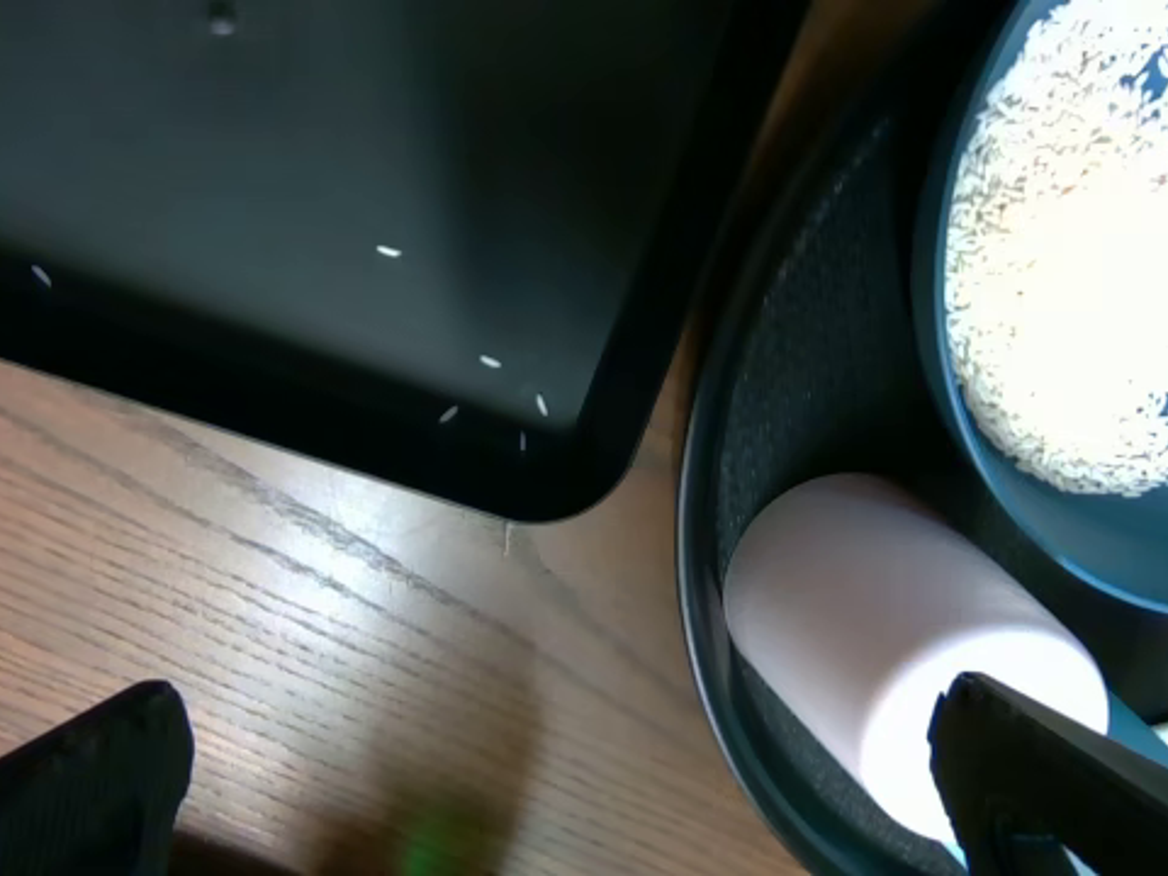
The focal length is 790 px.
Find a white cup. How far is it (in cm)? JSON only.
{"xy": [874, 609], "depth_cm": 18.4}
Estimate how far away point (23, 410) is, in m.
0.226
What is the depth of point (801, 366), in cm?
23.6
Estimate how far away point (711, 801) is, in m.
0.274
